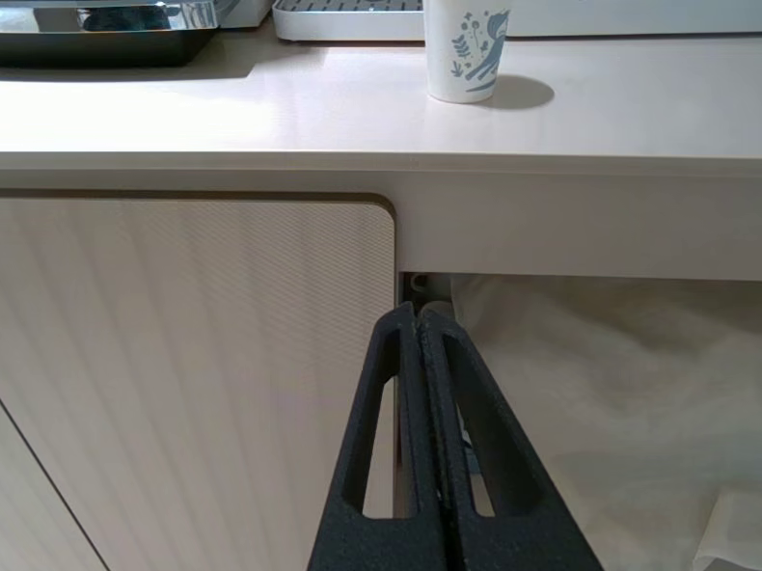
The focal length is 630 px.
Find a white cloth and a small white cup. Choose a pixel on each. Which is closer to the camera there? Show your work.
White cloth: pixel (746, 411), depth ~ 70.6 cm
Small white cup: pixel (472, 70), depth ~ 46.4 cm
Compare the depths: 46.4 < 70.6
Closer to the camera: small white cup
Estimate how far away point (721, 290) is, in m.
0.733
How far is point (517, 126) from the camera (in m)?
0.451
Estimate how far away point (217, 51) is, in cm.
58.5
